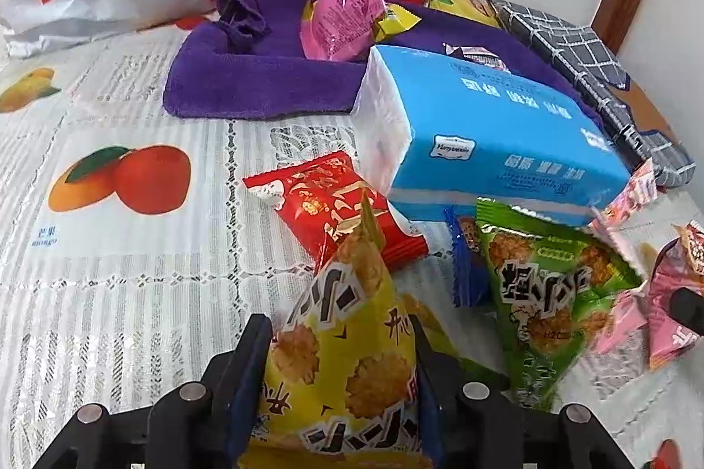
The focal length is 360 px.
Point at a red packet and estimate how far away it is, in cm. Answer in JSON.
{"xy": [314, 195], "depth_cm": 14.7}
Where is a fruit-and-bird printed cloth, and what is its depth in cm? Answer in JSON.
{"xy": [77, 245], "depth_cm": 13.3}
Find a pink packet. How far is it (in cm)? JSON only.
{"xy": [337, 26], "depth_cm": 24.2}
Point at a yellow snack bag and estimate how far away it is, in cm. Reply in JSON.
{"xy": [337, 402], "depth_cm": 7.9}
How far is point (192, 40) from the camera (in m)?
0.189
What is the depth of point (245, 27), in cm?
24.9
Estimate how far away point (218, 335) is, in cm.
12.3
